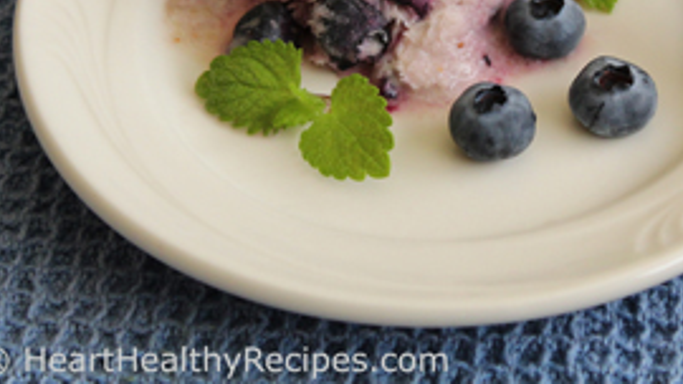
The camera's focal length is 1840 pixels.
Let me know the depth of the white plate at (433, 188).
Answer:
~334 millimetres.
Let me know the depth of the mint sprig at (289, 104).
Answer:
~342 millimetres.
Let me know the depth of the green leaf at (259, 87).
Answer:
~344 millimetres.
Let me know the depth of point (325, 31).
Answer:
~355 millimetres.
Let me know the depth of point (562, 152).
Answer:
~339 millimetres.
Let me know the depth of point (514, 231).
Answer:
~326 millimetres.
